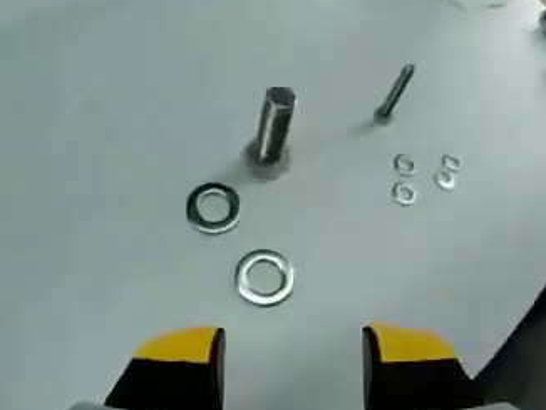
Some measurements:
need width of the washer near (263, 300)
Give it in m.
The washer near (263, 300): about 0.035 metres.
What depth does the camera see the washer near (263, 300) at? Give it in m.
0.205 metres.
